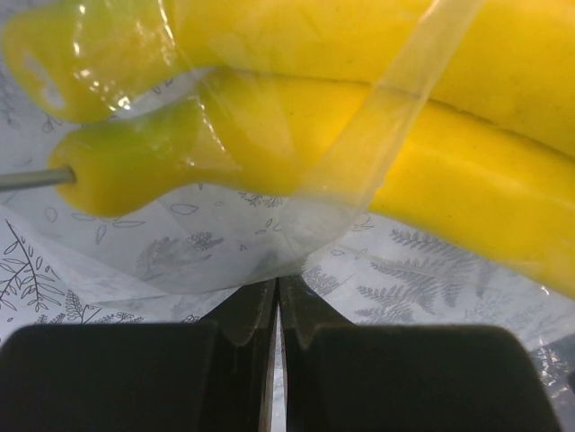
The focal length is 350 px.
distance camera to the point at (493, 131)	3.9 inches.
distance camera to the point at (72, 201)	3.9 inches.
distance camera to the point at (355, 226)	5.7 inches.
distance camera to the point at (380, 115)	3.9 inches.
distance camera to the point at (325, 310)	3.5 inches.
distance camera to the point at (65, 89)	3.4 inches.
